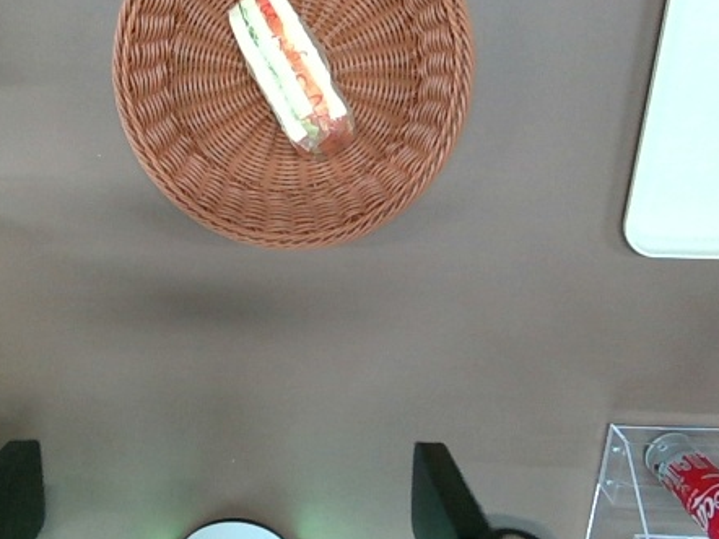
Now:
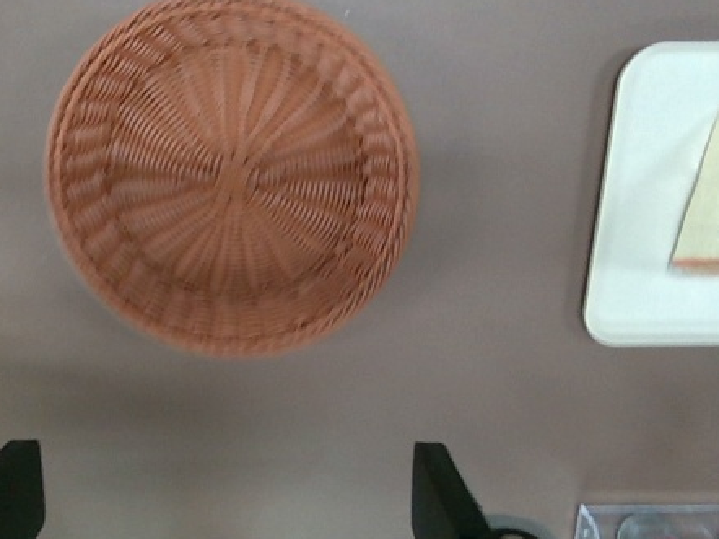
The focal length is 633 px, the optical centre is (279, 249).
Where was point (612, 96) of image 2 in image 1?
[663, 4]
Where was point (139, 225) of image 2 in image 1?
[198, 119]
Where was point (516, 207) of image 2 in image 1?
[563, 115]
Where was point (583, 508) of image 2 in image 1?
[613, 427]
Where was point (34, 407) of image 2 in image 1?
[82, 305]
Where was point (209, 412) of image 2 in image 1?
[252, 316]
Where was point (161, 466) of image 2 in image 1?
[202, 370]
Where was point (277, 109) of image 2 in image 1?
[337, 6]
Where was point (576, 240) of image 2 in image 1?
[620, 150]
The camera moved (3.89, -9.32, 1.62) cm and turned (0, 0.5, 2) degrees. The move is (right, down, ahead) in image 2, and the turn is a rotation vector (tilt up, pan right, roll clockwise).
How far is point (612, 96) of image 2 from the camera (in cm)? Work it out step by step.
Same point in image 1: (663, 4)
Lens distortion: small
Without the rotation = (663, 4) rotated by (0, -0.5, -2) degrees = (647, -8)
Disparity in y = -8 - 96 = -104 px
Pixels from centre = -8 - 249 = -257 px
Depth = (focal length × move down - pixels from centre × move ahead) / disparity = (633 × (-9.32) - (-257) × 1.62) / (-104) = (-5899.56 - (-416.34)) / (-104) = -5483.22 / (-104) = 52.7 cm
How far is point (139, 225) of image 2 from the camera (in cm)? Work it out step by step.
Same point in image 1: (198, 119)
Lens distortion: small
Without the rotation = (198, 119) rotated by (0, -0.5, -2) degrees = (188, 122)
Disparity in y = 122 - 225 = -103 px
Pixels from centre = 122 - 249 = -127 px
Depth = (focal length × move down - pixels from centre × move ahead) / disparity = (633 × (-9.32) - (-127) × 1.62) / (-103) = (-5899.56 - (-205.74)) / (-103) = -5693.82 / (-103) = 55.3 cm
